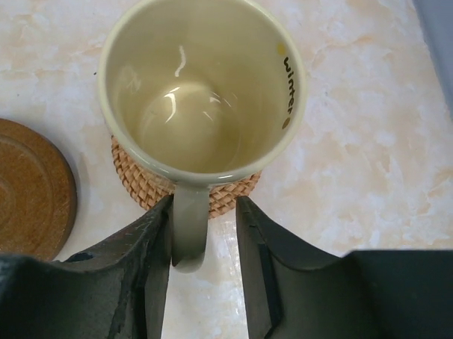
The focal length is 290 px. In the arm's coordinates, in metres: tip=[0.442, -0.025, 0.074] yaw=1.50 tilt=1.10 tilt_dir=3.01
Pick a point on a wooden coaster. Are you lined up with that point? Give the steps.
Wooden coaster: at (25, 187)
Spot straight below the gripper: (206, 203)
Offset right in the image ≈ -0.108 m
Offset up in the image ≈ 0.011 m
Image right, in the arm's axes = (cos(yaw), sin(yaw)) = (cos(1.50), sin(1.50)) = (0.071, 0.997)
Image up, in the arm's axes = (-sin(yaw), cos(yaw)) = (-0.997, 0.071)
Move = offset right · image right + offset up · image up = -0.108 · (0.071, 0.997) + 0.011 · (-0.997, 0.071) = (-0.019, -0.107) m
New position = tip + move = (0.442, -0.025) + (-0.019, -0.107) = (0.423, -0.132) m
Length of the move = √((-0.019)² + (-0.107)²) = 0.109 m
Lined up (within 0.02 m)? 0.109 ≥ 0.02, so no
